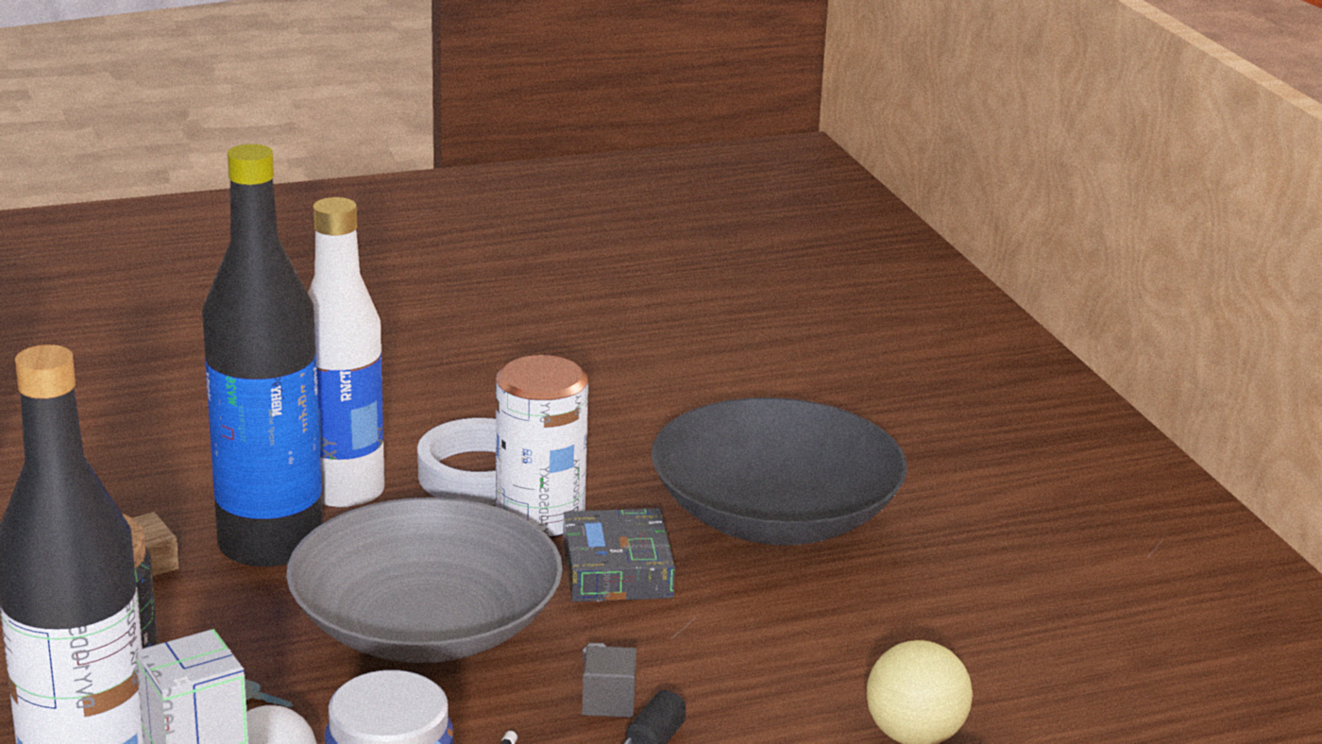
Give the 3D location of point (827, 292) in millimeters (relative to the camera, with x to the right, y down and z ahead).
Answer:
(152, -73, 2015)

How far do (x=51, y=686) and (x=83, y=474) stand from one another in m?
0.13

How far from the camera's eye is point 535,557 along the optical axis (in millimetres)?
1534

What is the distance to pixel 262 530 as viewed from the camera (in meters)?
1.55

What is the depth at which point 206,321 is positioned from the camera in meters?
1.50

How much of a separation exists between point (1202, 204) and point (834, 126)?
705 millimetres

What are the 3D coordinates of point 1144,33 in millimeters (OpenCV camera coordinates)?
(384, -269, 1750)

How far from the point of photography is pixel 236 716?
3.705 ft

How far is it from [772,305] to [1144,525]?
0.45 meters

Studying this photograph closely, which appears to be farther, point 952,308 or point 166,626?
point 952,308

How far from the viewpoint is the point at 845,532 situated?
1.59m

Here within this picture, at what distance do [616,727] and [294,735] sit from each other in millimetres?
215

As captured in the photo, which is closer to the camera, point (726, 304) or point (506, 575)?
point (506, 575)

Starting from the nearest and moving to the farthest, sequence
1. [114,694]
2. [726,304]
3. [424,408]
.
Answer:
[114,694] → [424,408] → [726,304]

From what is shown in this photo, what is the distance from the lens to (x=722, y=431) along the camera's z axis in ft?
5.61

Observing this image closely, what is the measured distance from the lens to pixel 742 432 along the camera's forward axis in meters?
1.72

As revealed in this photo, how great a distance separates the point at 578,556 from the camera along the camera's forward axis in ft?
5.07
